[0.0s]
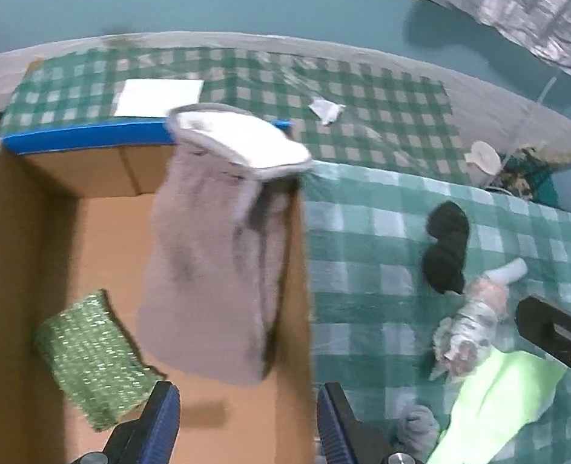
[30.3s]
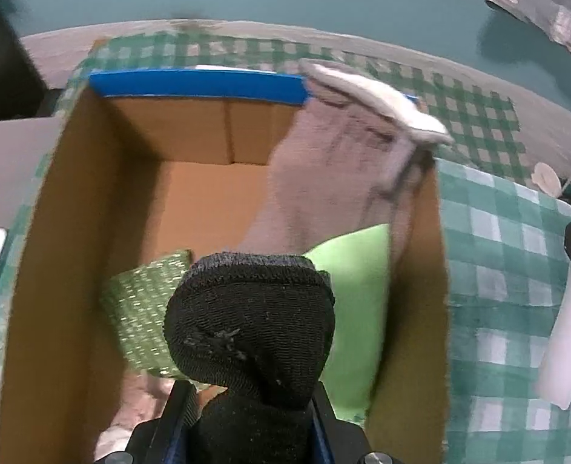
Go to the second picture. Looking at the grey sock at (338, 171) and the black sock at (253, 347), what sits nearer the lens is the black sock.
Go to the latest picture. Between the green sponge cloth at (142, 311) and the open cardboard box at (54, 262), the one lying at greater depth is the green sponge cloth.
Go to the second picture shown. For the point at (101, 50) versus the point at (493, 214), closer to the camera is the point at (493, 214).
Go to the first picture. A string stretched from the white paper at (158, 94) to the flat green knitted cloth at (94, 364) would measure 70 cm.
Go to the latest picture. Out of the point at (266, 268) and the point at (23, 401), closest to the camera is the point at (266, 268).
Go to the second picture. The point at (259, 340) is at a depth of 9 cm.
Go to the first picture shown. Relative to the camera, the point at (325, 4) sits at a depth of 75 cm.
